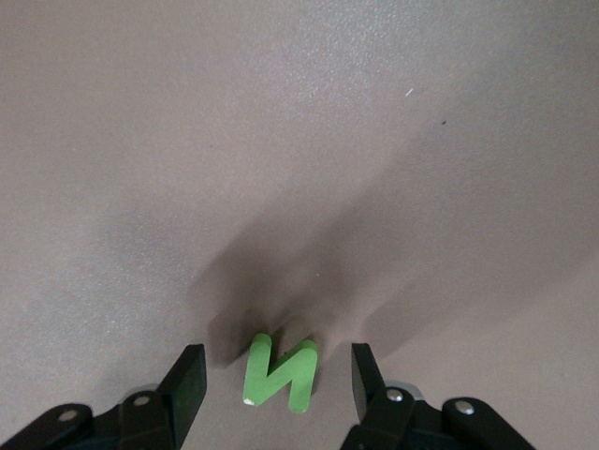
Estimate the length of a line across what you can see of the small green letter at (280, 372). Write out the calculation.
Physical size ≈ 2.9 cm
Opposite edges: (247, 367), (314, 378)
Size in pixels = sqrt((314 - 247)^2 + (378 - 367)^2) = 68 px
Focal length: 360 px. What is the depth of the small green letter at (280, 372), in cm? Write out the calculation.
Distance from the camera = focal length * physical size / size in pixels = 360 * 2.9 / 68 = 15.4 cm
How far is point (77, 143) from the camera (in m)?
0.144
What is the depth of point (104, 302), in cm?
15.6
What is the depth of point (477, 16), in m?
0.139
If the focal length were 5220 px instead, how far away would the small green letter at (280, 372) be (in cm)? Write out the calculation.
Distance from the camera = focal length * physical size / size in pixels = 5220 * 2.9 / 68 = 222.6 cm
